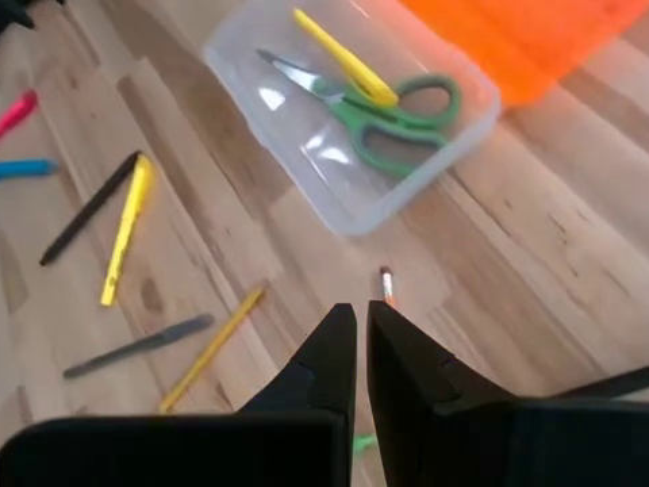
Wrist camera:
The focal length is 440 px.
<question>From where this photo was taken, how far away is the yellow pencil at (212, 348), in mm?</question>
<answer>Estimated at 323 millimeters.</answer>
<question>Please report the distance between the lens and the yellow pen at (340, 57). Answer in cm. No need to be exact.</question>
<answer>The depth is 33 centimeters.</answer>
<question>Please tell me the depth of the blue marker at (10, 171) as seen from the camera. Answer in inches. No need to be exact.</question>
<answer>18 inches or so.</answer>
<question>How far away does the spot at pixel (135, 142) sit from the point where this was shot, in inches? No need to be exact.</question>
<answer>I'd say 16 inches.</answer>
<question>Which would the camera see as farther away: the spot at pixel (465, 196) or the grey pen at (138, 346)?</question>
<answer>Looks like the grey pen at (138, 346).</answer>
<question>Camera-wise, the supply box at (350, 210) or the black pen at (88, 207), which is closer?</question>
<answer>That's the supply box.</answer>
